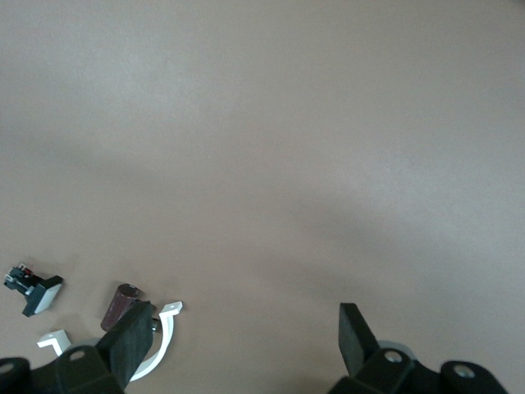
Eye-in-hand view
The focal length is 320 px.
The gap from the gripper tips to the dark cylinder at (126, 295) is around 322 millimeters.
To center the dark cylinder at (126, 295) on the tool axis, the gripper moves 176 millimeters left and 88 millimeters down.
